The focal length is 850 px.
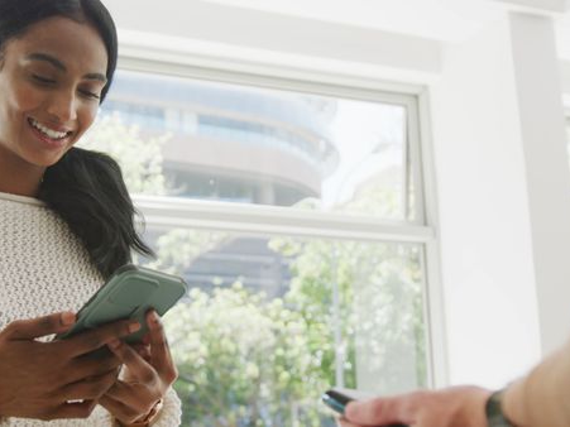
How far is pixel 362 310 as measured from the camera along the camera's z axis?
359cm

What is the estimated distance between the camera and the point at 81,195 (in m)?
1.42

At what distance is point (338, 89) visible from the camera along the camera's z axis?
12.4 ft

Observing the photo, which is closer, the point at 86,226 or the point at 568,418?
the point at 568,418

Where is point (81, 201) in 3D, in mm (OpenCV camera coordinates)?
(-341, -20, 1413)

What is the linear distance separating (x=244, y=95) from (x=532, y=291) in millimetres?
1385

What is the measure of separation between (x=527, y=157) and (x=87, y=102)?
2.34 m

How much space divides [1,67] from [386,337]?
2.55 m

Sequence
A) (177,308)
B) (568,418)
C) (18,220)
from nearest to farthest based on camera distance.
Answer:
1. (568,418)
2. (18,220)
3. (177,308)

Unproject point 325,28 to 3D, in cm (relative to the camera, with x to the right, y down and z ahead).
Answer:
(17, -78, 360)

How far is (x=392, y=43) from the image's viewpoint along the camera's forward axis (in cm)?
372

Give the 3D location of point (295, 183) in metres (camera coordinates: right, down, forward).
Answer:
(0.04, -0.12, 3.57)

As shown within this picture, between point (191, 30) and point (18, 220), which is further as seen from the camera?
point (191, 30)

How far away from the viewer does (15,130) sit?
1.33 meters

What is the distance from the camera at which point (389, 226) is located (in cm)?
365

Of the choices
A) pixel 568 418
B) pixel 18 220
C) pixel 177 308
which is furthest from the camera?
pixel 177 308

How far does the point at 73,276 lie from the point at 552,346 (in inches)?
91.7

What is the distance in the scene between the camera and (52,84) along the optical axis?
1343 mm

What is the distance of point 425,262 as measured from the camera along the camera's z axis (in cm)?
378

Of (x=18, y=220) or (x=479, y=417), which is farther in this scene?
(x=18, y=220)

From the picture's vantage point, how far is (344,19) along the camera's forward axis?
11.5 ft

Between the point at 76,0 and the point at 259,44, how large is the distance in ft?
6.88

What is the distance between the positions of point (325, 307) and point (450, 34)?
4.18 ft
